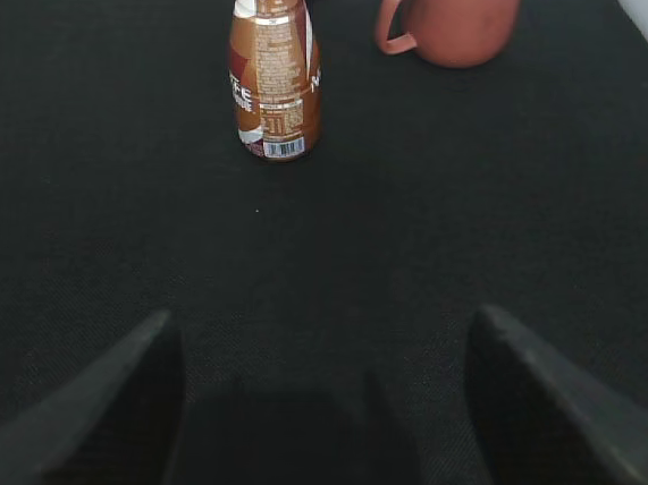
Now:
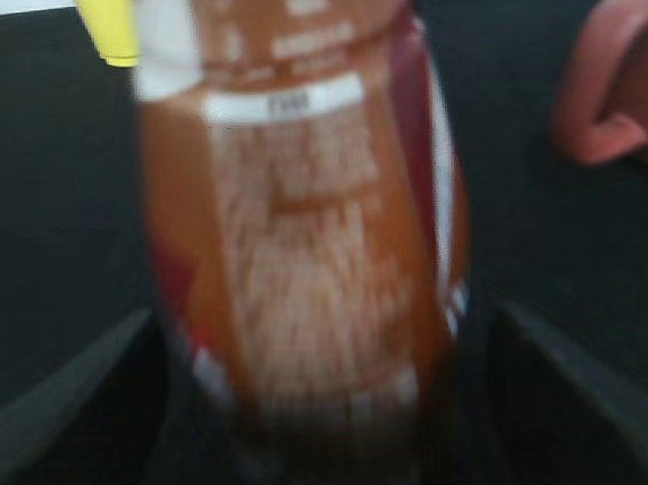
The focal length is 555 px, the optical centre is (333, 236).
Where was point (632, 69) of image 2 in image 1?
[409, 14]
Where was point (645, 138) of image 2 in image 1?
[415, 45]
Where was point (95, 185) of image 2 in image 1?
[169, 50]
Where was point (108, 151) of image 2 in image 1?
[171, 34]
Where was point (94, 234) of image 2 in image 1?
[174, 71]
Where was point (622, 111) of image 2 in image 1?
[407, 33]
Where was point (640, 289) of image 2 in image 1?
[396, 102]
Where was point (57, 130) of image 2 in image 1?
[140, 21]
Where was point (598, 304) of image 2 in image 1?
[380, 106]
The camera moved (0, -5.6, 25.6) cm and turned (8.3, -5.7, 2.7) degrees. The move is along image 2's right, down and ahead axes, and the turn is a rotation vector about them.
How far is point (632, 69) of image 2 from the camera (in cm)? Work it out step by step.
Match in image 1: (409, 14)
Lens distortion: small
Without the rotation = (409, 14) rotated by (-8.3, 5.7, -2.7) degrees = (453, 95)
Shift in x = 453 - 632 = -179 px
Pixels from centre = 453 - 333 = 120 px
Depth = (focal length × move right - pixels from centre × move ahead) / shift = (555 × 0 - 120 × 25.6) / (-179) = (0 - 3072) / (-179) = -3072 / (-179) = 17.2 cm
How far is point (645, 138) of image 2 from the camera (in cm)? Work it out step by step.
Match in image 1: (415, 45)
Lens distortion: small
Without the rotation = (415, 45) rotated by (-8.3, 5.7, -2.7) degrees = (461, 124)
Shift in x = 461 - 645 = -184 px
Pixels from centre = 461 - 333 = 128 px
Depth = (focal length × move right - pixels from centre × move ahead) / shift = (555 × 0 - 128 × 25.6) / (-184) = (0 - 3276.8) / (-184) = -3276.8 / (-184) = 17.8 cm
